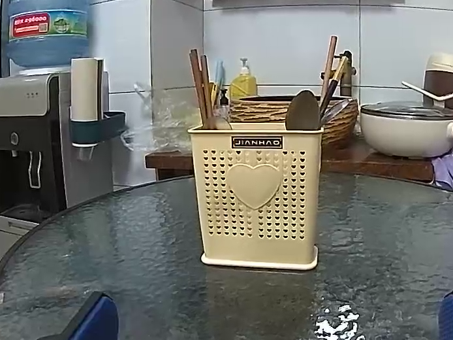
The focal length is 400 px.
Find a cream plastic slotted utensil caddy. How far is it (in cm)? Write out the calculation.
Position in the image: (256, 174)
Edges: (196, 192), (316, 197)
Apparent size = √((316 - 196)² + (197 - 192)²) = 120 px
True size ≈ 13.2 cm
Depth = focal length · true size / apparent size = 400 · 13.2 / 120 = 44.0 cm
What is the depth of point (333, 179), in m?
0.850
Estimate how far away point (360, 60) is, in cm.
139.2
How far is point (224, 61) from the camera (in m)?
1.497
